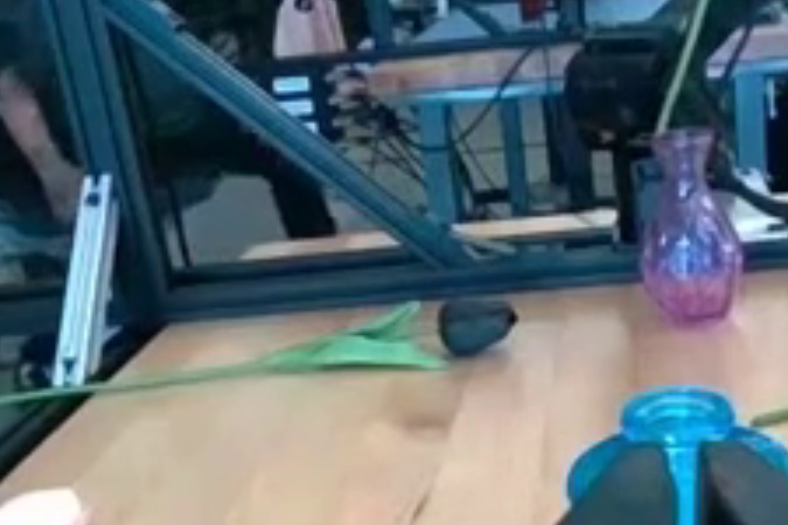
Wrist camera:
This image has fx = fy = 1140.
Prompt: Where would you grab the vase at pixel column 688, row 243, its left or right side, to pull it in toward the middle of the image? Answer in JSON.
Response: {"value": "left"}

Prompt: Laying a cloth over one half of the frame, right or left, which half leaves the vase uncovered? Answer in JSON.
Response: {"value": "left"}

